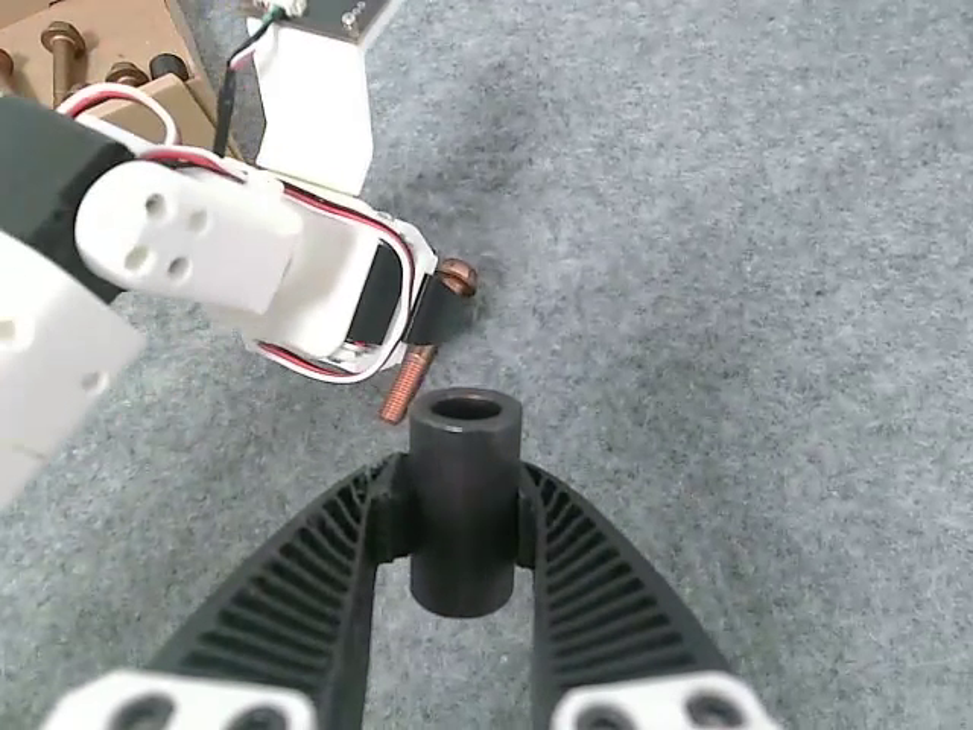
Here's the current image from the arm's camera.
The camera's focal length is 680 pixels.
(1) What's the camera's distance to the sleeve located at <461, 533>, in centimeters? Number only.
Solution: 11.9
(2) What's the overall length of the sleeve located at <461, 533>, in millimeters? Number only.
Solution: 42
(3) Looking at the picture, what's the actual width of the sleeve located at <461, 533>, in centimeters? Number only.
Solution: 1.8
